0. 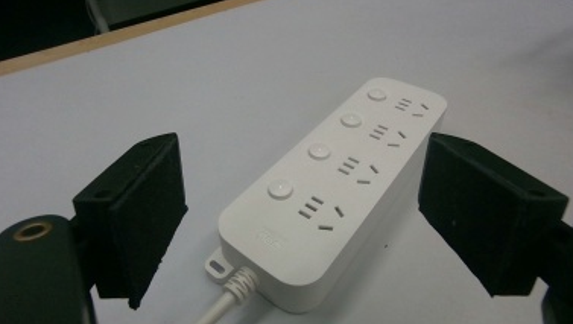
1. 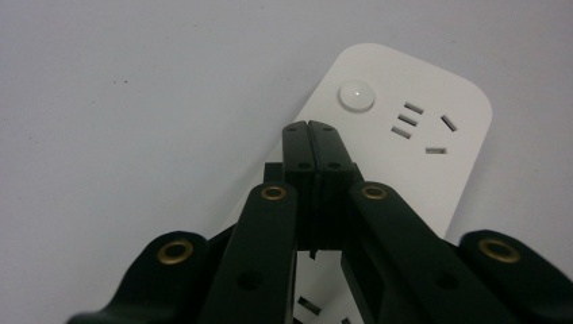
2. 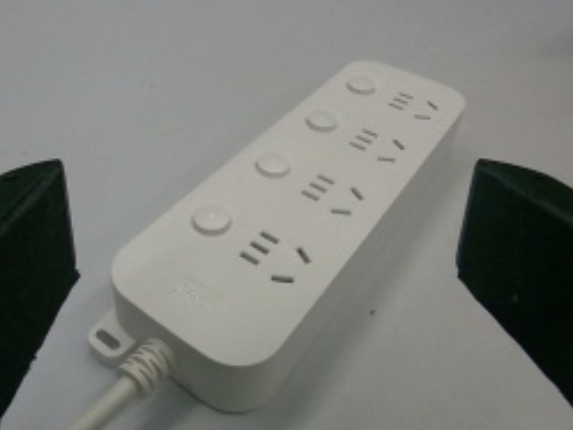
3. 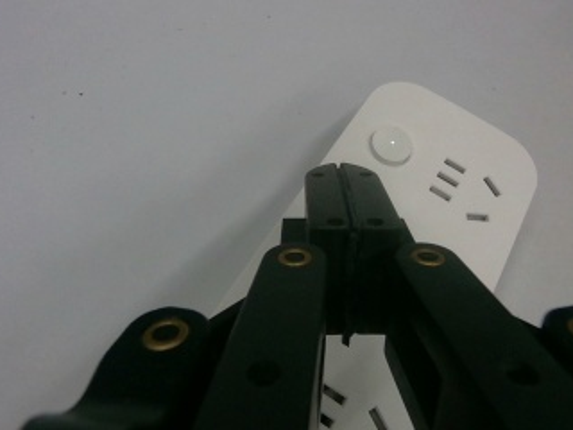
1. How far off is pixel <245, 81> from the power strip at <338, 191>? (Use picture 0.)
~202 mm.
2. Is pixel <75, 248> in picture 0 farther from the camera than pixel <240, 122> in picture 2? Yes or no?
No.
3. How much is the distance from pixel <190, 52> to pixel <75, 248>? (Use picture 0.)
~387 mm.
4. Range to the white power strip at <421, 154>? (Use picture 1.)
~113 mm.
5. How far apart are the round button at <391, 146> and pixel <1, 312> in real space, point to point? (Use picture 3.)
~145 mm.
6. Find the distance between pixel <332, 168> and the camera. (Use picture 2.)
~222 mm.
